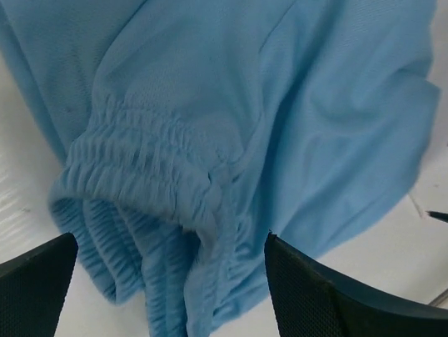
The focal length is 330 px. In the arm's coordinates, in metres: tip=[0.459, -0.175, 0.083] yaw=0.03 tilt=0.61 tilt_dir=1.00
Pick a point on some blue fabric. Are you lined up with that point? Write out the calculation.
Blue fabric: at (206, 124)
Spot straight below the gripper: (150, 215)
Error right in the image ≈ 0.030 m
Error up in the image ≈ 0.046 m
Image right, in the arm's axes = (cos(yaw), sin(yaw)) = (cos(0.03), sin(0.03)) = (1.000, 0.030)
Image up, in the arm's axes = (-sin(yaw), cos(yaw)) = (-0.030, 1.000)
Move = error right · image right + error up · image up = 0.030 · (1.000, 0.030) + 0.046 · (-0.030, 1.000) = (0.029, 0.047) m
Target = tip + move = (0.459, -0.175) + (0.029, 0.047) = (0.488, -0.128) m
Length of the move = √(0.029² + 0.047²) = 0.055 m
Lined up (within 0.02 m)? 0.055 ≥ 0.02, so no
